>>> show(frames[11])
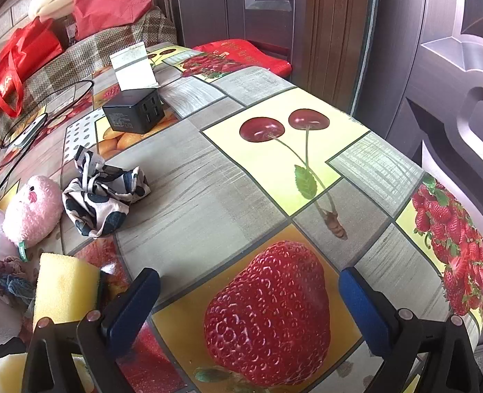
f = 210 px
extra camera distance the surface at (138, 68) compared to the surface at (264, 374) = 17.3cm
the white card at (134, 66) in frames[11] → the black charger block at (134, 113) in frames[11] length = 14.1cm
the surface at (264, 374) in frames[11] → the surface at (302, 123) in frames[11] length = 19.0cm
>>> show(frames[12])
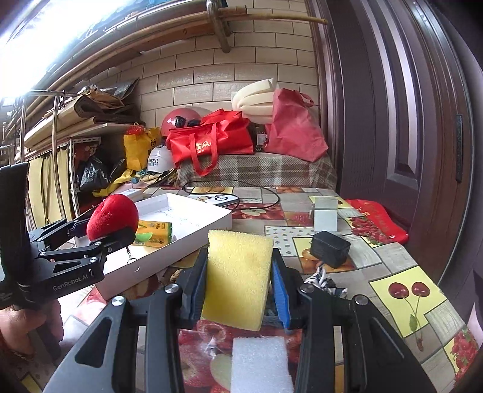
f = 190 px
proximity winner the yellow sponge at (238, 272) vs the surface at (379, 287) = the yellow sponge at (238, 272)
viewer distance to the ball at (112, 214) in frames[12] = 15.3cm
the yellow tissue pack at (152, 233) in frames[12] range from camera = 26.6cm
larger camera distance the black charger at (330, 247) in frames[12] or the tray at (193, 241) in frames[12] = the tray
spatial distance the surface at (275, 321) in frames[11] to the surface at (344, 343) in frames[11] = 4.1cm
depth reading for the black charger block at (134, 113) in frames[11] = 18.0cm
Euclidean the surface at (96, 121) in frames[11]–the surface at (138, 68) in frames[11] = 9.8cm
